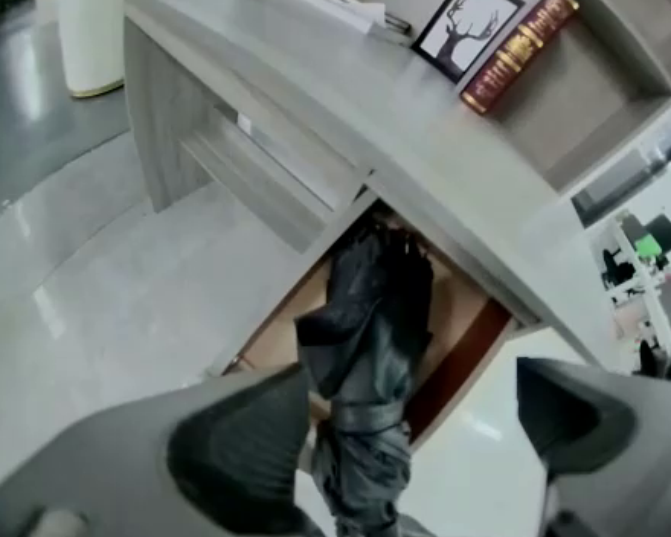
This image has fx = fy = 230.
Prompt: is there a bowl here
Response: no

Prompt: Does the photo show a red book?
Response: yes

